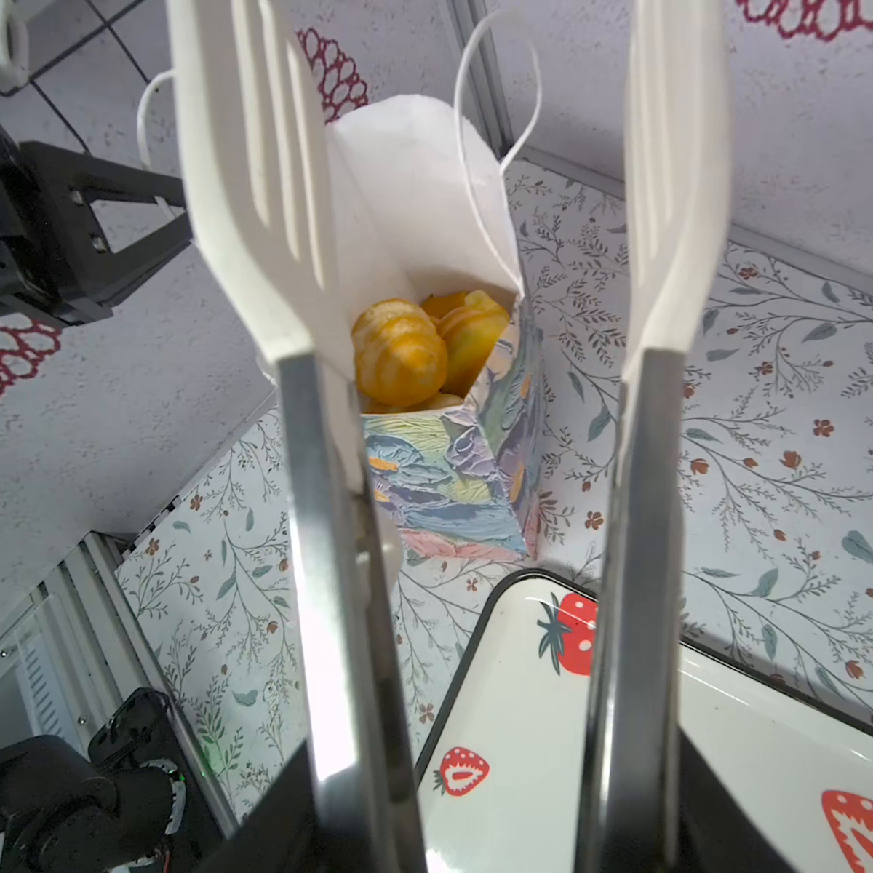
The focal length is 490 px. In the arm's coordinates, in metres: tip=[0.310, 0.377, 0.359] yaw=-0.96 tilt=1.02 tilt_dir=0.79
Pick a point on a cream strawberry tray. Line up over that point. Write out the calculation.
Cream strawberry tray: at (748, 726)
Where the gripper would land: (614, 724)
Error right in the picture ≈ 0.095 m
Error up in the picture ≈ -0.002 m
Picture right, in the arm's axes = (cos(yaw), sin(yaw)) = (cos(-0.96), sin(-0.96)) = (0.574, -0.819)
Picture up, in the arm's axes = (-sin(yaw), cos(yaw)) = (0.819, 0.574)
Move = error right × picture right + error up × picture up = 0.095 × (0.574, -0.819) + (-0.002) × (0.819, 0.574) = (0.053, -0.079) m
New position = tip + move = (0.310, 0.377) + (0.053, -0.079) = (0.363, 0.298) m
Distance to move = √(0.053² + (-0.079)²) = 0.095 m
Lined up before the move (within 0.02 m)? 0.095 ≥ 0.02, so no
